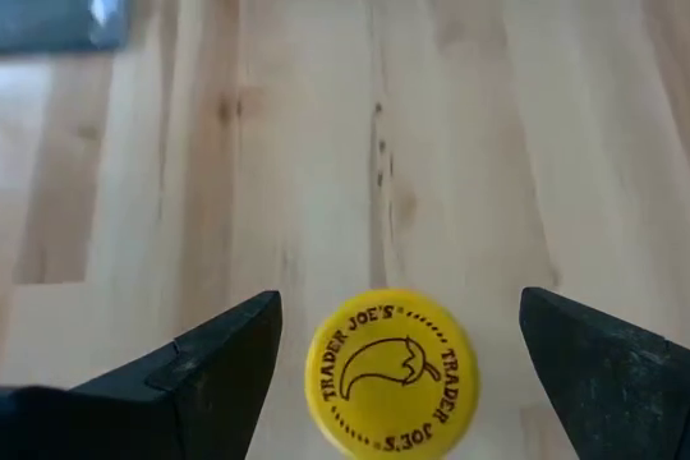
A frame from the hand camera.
In the end effector's own frame, reaching the yellow lid takes a move of 0 cm left, 2 cm down and 0 cm back.
